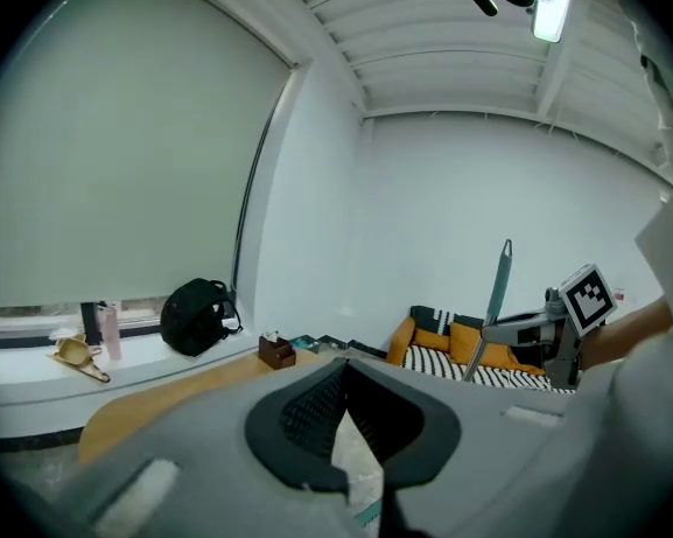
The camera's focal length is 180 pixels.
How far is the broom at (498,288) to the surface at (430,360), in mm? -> approx. 1109 millimetres
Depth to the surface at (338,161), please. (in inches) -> approx. 60.7 inches
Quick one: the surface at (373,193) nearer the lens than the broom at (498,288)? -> no
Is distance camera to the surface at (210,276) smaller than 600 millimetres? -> no
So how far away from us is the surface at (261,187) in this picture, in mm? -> approx. 1069 millimetres
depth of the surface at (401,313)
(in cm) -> approx. 162.4 centimetres
